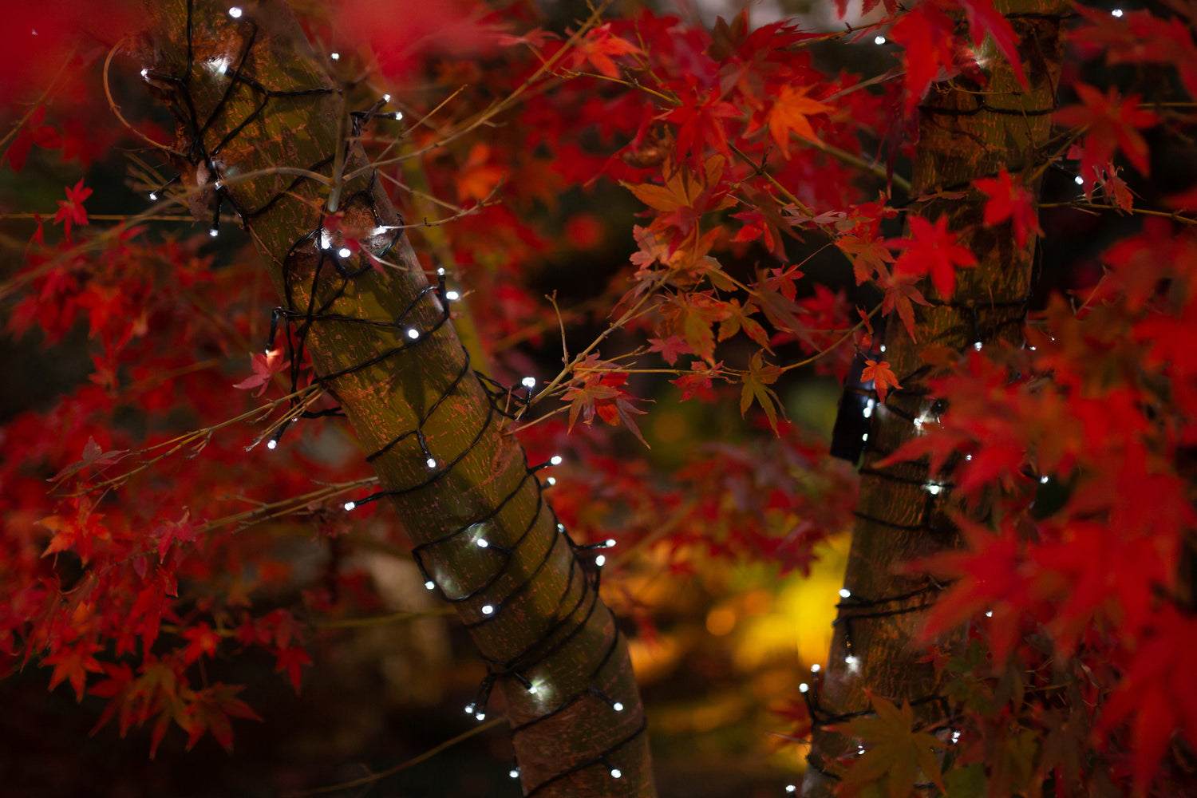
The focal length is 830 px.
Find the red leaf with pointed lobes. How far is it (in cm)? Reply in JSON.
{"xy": [1108, 129], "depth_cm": 55.4}
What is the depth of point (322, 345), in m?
0.754
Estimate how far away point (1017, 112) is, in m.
0.794
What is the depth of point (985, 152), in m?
0.802
